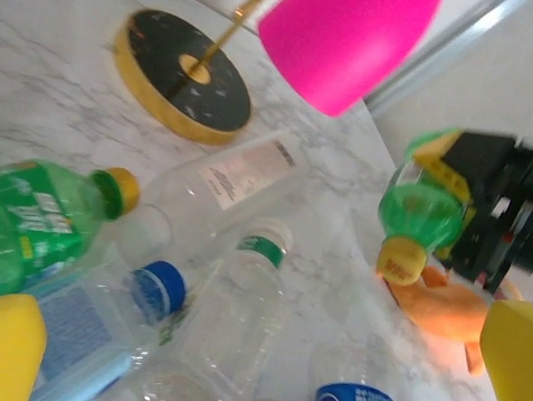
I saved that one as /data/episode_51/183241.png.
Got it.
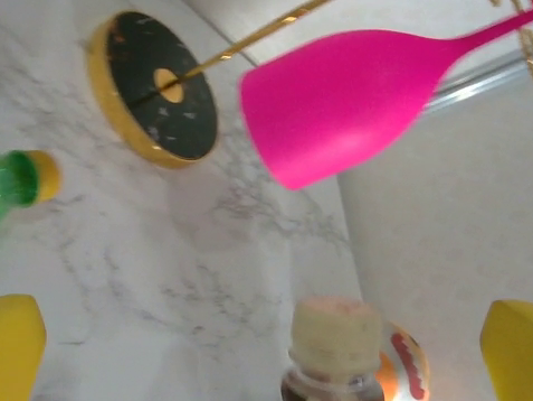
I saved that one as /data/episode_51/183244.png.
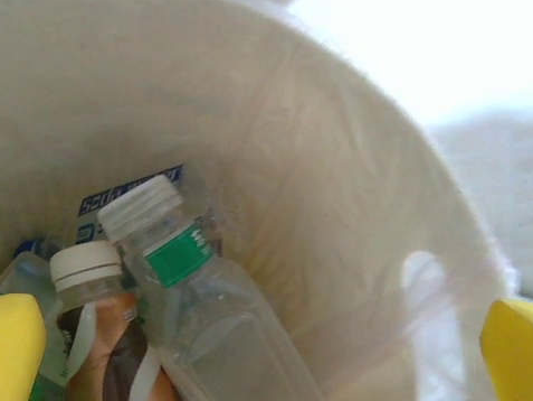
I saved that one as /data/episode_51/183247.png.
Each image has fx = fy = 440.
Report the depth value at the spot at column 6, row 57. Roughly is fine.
187 millimeters
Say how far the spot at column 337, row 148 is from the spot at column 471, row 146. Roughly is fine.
203 millimeters
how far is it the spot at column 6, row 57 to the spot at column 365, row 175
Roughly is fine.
172 millimeters
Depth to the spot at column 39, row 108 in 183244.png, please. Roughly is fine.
302 millimeters
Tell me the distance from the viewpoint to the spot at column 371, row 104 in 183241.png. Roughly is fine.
868 millimeters
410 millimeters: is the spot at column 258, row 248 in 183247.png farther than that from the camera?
No
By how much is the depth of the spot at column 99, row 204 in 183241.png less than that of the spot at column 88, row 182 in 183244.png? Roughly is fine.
72 millimeters
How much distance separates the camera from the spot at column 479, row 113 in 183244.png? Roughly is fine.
759 millimeters
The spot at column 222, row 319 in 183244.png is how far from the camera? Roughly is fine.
406 millimeters
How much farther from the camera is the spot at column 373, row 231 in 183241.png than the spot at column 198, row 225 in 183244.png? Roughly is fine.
160 millimeters
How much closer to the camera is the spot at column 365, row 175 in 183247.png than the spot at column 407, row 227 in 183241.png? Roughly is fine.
102 millimeters
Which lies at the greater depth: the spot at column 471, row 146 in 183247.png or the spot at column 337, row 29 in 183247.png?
The spot at column 471, row 146 in 183247.png
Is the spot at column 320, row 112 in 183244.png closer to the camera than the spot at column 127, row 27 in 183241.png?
Yes
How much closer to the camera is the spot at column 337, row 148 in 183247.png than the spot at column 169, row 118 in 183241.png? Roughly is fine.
160 millimeters
